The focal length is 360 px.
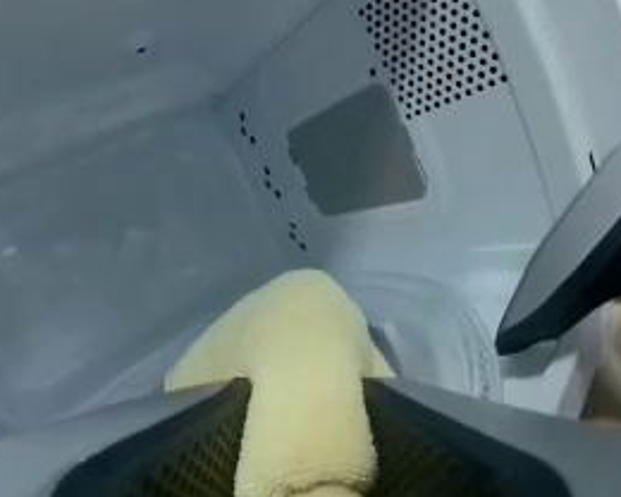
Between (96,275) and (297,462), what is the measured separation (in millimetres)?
246

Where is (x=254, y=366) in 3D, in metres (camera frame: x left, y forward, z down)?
(0.016, 0.102, 0.034)

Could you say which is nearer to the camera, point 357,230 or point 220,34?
point 220,34

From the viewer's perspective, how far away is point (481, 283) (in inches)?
7.19

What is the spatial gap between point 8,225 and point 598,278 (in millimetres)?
334

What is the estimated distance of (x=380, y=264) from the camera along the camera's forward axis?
0.244 metres

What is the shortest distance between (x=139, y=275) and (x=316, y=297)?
0.716 feet

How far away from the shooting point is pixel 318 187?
0.258 meters

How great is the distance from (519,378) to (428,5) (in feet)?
0.521

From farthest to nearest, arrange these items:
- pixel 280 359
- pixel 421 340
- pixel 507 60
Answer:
pixel 421 340, pixel 507 60, pixel 280 359

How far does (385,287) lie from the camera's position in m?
0.218

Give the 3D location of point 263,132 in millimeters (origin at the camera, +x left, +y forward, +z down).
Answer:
(37, 274, -92)

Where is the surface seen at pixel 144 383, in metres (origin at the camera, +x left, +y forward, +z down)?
(0.113, 0.232, 0.095)

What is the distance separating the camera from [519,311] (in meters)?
0.117

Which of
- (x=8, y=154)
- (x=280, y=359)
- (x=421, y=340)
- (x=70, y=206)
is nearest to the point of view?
(x=280, y=359)

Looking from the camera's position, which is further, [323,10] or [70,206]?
[70,206]

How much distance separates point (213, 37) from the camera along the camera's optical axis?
0.620 feet

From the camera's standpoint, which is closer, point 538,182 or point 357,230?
point 538,182

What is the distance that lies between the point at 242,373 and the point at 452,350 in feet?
0.296

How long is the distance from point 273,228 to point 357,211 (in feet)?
0.363

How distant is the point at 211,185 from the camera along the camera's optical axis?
0.312 m

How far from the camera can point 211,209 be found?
31.3cm

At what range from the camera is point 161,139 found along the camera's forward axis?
0.928 ft
